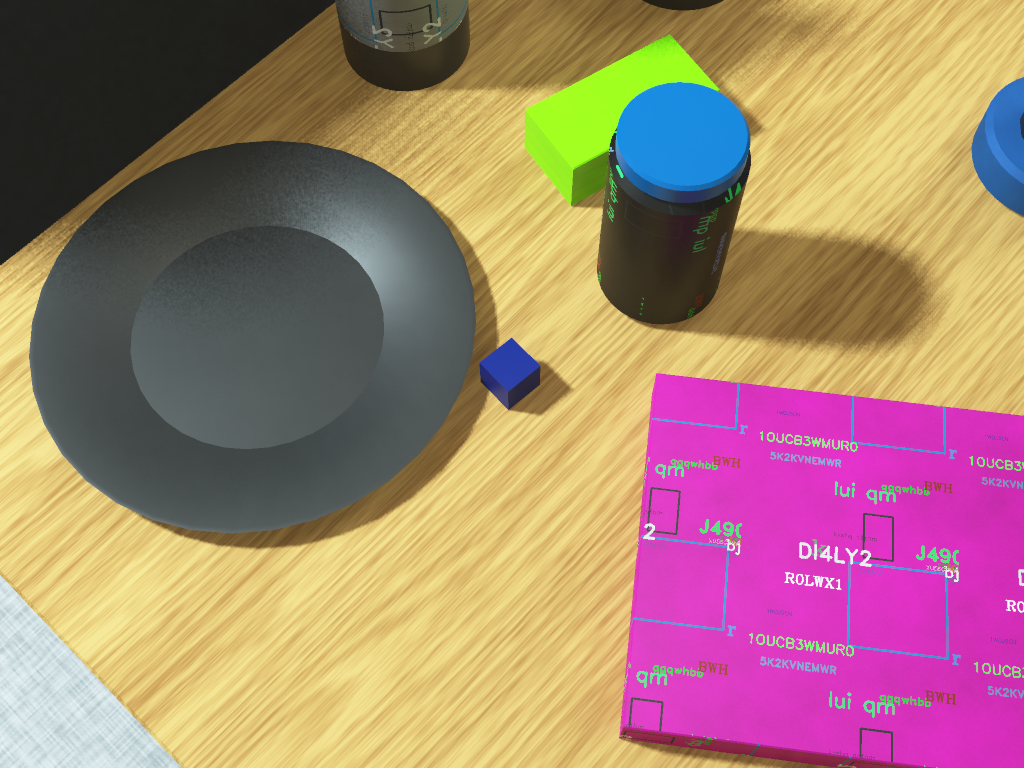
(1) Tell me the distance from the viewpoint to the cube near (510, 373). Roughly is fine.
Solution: 76 centimeters
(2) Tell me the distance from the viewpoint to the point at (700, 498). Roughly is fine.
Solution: 72 centimeters
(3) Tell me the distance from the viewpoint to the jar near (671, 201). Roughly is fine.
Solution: 68 centimeters
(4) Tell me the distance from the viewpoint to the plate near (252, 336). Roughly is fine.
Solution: 79 centimeters
